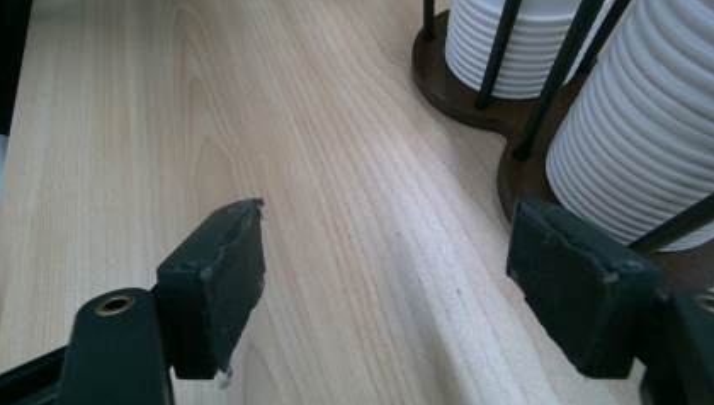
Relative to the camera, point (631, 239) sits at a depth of 6.0 in.
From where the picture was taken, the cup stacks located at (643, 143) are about 4.8 in away.
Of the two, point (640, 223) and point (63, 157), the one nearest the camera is point (640, 223).
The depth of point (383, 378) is 5.9 in.
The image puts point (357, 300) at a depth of 6.6 in.
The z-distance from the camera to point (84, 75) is 10.5 in.
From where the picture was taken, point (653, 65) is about 4.3 in away.
